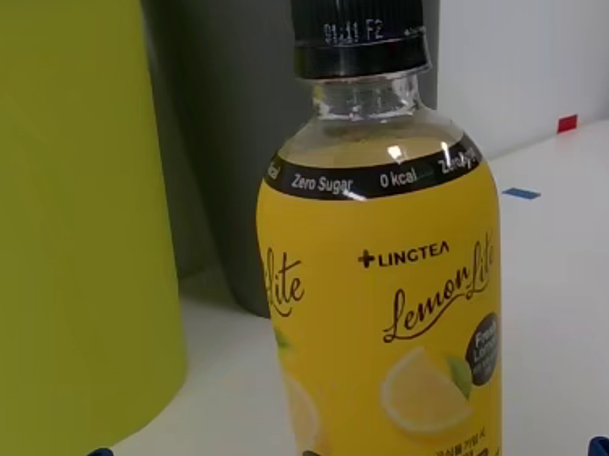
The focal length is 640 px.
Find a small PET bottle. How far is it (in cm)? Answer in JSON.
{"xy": [387, 358], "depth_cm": 15.1}
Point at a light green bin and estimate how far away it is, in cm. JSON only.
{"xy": [59, 215], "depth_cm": 27.6}
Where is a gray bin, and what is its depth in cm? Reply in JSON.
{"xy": [240, 107], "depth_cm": 36.6}
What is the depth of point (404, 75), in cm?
14.2
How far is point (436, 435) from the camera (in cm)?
16.3
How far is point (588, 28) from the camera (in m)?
0.794
